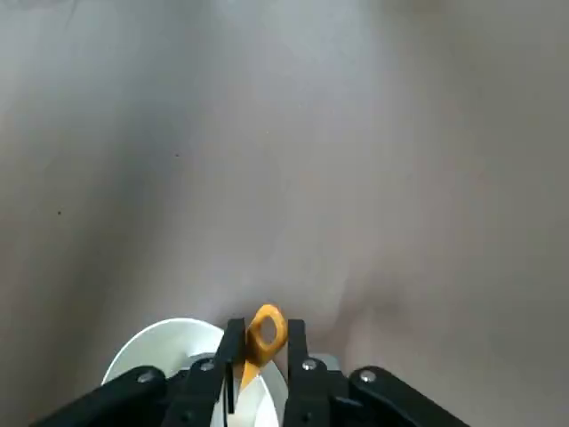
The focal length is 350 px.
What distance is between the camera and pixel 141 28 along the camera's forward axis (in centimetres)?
34.1

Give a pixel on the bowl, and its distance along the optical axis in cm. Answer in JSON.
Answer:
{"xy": [164, 350], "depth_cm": 21.2}

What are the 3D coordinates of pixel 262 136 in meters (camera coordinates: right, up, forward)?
(-0.017, 0.058, 0.253)

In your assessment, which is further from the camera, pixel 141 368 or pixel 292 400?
pixel 141 368

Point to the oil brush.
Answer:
(265, 331)

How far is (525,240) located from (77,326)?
1.060ft

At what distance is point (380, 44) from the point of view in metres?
0.23

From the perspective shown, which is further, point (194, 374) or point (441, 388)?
point (441, 388)

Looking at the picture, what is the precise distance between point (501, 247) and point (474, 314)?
1.48 inches

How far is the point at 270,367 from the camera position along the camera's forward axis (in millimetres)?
196

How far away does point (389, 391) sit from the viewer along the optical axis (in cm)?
9.5

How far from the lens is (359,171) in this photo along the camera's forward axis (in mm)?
218

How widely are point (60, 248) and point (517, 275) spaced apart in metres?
0.35

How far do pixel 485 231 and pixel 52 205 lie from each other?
0.36 meters

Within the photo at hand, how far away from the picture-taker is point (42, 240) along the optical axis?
0.33 m

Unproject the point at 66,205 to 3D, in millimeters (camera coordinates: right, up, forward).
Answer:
(-207, 9, 323)

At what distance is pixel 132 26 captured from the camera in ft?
1.14

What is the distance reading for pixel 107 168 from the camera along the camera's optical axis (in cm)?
31.2

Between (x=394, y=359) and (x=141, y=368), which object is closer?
(x=141, y=368)
